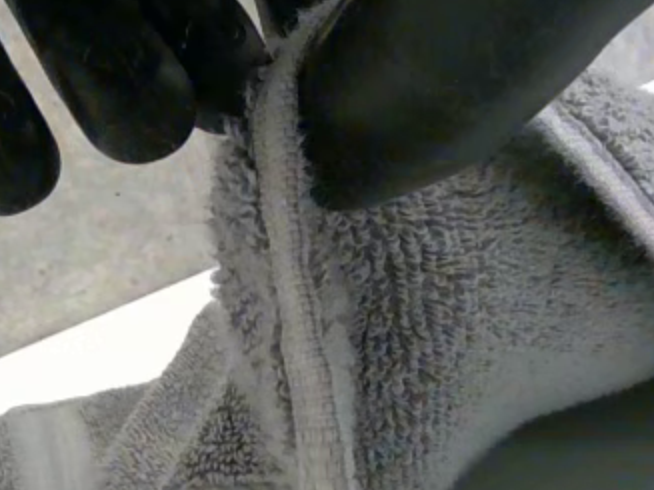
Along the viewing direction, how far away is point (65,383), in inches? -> 20.0
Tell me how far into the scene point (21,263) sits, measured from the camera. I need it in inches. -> 23.0
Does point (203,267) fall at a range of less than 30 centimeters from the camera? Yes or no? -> no
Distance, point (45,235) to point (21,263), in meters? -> 0.028
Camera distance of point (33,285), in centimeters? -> 59.2
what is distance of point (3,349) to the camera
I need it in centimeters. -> 58.2
